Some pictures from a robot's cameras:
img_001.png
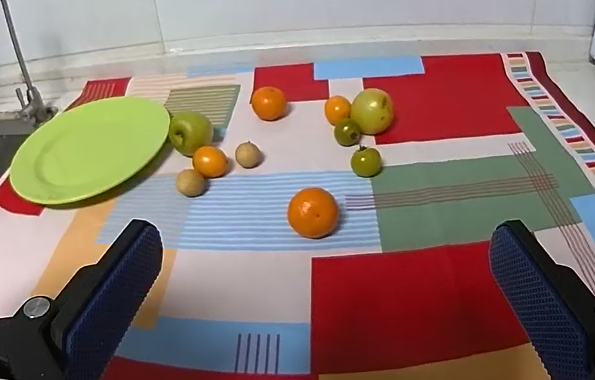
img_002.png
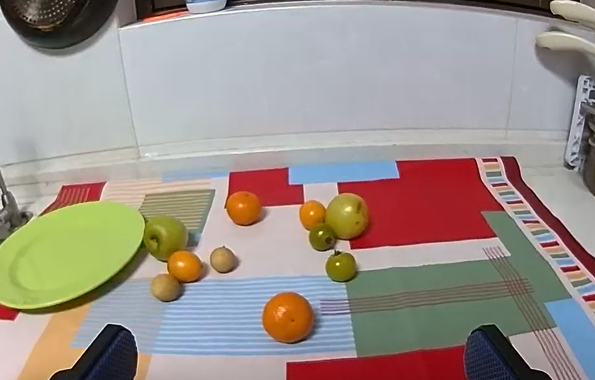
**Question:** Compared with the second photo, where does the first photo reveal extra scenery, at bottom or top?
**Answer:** bottom

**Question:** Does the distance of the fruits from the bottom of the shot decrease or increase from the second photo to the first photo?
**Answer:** increase

